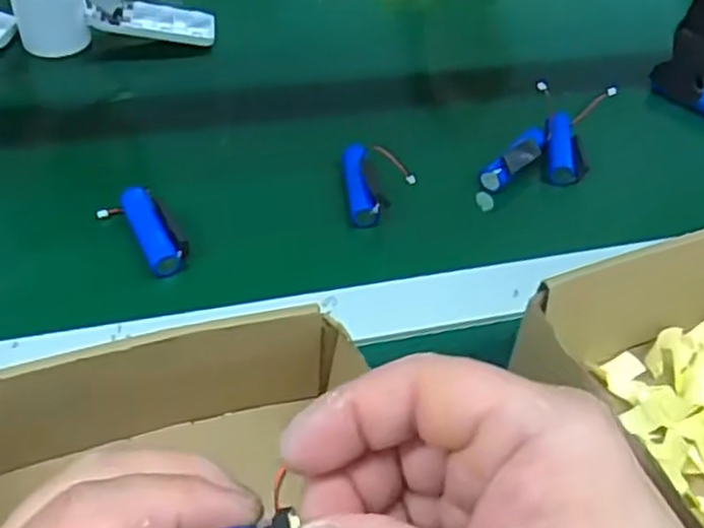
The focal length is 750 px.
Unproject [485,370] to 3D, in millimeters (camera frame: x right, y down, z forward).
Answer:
(33, 26, 184)

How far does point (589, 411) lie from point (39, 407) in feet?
0.810

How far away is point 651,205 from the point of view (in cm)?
69.4

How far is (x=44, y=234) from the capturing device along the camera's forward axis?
90.0 cm

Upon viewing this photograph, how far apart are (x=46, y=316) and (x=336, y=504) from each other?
81.6cm

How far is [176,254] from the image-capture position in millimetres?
438

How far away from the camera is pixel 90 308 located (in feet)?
3.121

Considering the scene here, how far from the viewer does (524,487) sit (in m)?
0.167

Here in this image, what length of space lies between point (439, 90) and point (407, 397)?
1.157m

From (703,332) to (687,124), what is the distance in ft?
0.864

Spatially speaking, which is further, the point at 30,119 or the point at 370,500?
the point at 30,119

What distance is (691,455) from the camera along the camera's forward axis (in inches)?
14.62

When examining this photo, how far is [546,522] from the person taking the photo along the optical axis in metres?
0.161

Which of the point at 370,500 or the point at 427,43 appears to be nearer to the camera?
the point at 370,500

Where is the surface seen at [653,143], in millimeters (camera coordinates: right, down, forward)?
(266, -106, 662)

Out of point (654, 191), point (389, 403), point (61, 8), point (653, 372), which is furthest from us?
point (654, 191)

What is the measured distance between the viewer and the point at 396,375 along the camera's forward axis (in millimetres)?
189

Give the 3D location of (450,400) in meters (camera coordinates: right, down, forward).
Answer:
(0.024, 0.033, 0.181)

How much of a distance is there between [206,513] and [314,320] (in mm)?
178

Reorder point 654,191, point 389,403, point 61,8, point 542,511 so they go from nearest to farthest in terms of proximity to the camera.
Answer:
1. point 542,511
2. point 389,403
3. point 61,8
4. point 654,191

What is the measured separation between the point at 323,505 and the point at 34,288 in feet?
2.642

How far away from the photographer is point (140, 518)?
169 millimetres
